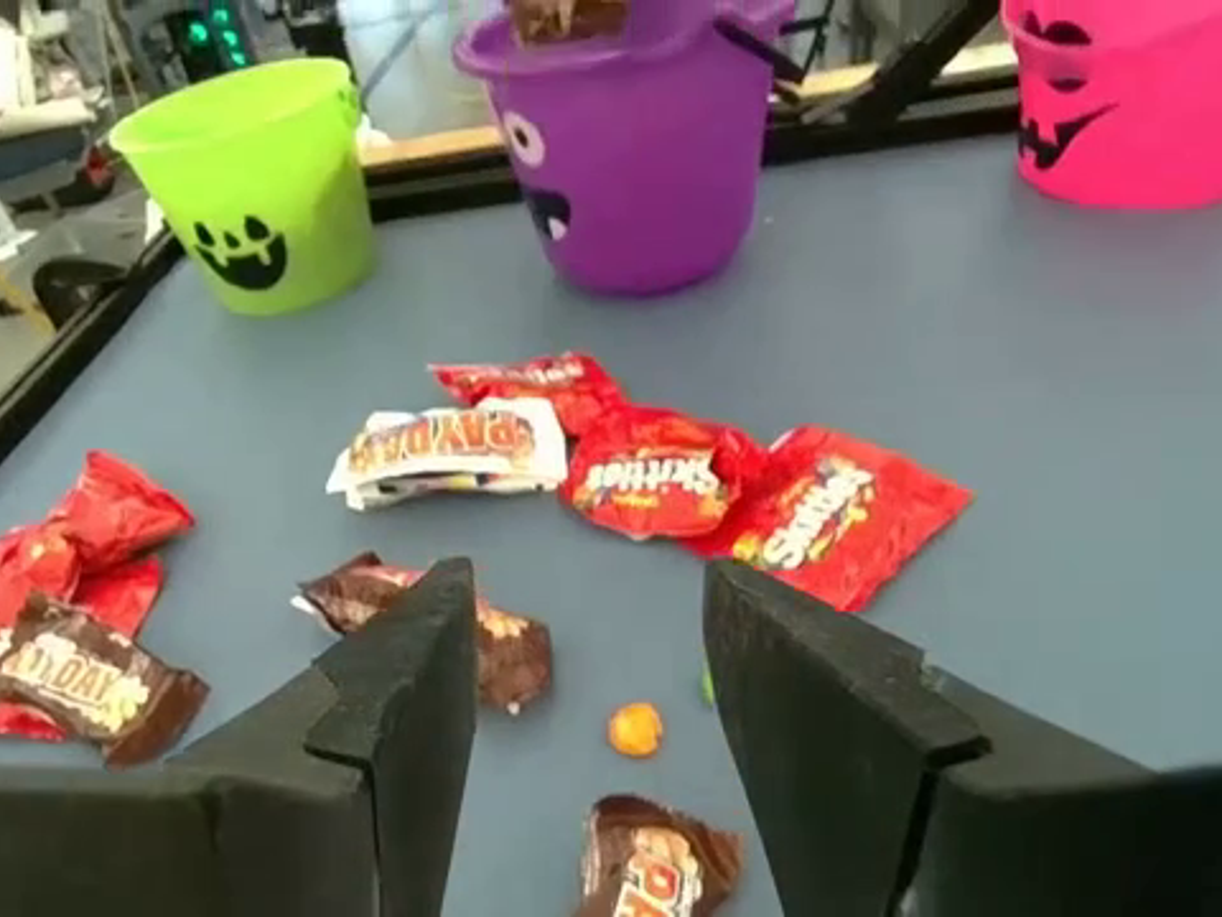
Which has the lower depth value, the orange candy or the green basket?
orange candy
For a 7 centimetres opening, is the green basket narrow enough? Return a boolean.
false
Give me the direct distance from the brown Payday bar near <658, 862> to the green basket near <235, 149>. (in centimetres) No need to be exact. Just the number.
41
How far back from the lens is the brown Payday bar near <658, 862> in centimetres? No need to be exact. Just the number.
20
